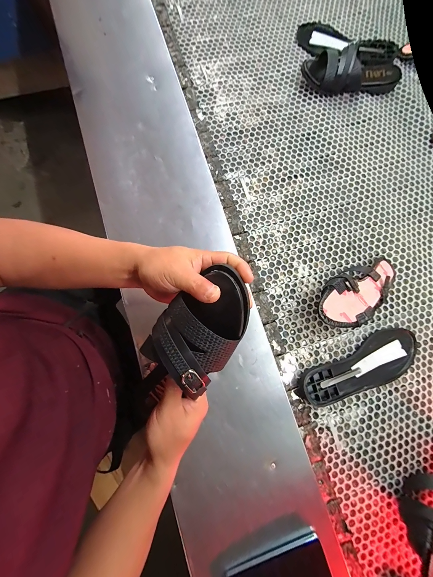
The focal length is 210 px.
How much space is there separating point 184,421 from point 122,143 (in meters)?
0.550

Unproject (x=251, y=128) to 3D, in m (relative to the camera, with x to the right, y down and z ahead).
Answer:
(0.082, -0.376, 0.504)

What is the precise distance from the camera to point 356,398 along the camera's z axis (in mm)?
411

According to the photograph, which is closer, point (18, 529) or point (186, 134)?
point (18, 529)

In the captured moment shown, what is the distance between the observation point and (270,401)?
0.382 meters

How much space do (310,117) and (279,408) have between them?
64.9 cm

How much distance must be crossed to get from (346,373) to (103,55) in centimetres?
88.6

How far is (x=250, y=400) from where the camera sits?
1.257 ft

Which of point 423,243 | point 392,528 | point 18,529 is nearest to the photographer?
point 18,529

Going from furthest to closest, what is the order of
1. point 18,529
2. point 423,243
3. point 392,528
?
point 423,243
point 392,528
point 18,529

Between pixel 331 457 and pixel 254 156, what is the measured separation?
0.633 meters

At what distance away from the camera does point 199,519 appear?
0.343 meters

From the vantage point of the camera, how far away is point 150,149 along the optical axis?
18.48 inches

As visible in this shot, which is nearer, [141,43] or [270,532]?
[270,532]

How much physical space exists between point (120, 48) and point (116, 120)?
19.7 cm

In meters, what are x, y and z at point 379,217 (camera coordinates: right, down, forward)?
(0.361, -0.157, 0.476)

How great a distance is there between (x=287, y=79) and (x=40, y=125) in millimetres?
1653

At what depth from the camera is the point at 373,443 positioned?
39.7 centimetres

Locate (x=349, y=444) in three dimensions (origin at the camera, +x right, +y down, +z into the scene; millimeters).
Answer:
(245, 287, 395)

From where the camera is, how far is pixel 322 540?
0.357 meters

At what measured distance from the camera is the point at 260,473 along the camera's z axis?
36.5 centimetres

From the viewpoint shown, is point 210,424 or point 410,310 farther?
point 410,310

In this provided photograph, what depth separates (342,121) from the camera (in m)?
0.518
